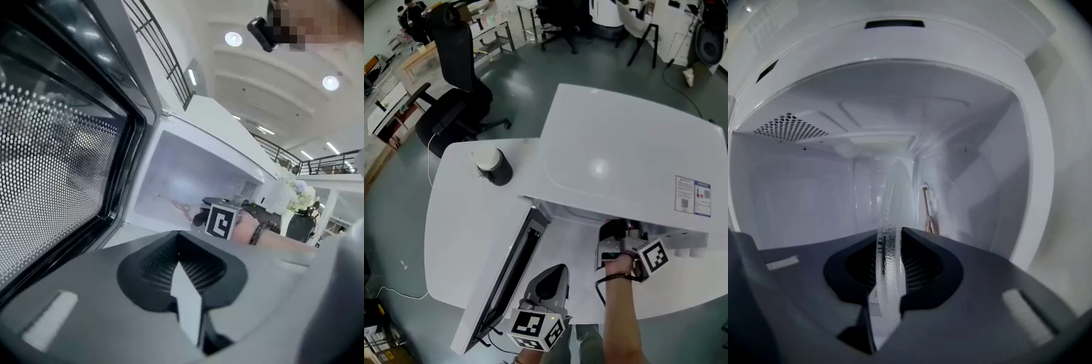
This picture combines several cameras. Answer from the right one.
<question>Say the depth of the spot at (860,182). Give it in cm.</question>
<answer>29.3</answer>
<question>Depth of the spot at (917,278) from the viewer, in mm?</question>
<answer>75</answer>
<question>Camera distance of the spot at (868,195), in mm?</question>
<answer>304</answer>
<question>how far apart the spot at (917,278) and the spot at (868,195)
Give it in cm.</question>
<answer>26.8</answer>
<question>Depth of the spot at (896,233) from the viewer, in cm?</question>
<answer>10.1</answer>
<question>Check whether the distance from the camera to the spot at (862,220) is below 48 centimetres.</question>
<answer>Yep</answer>
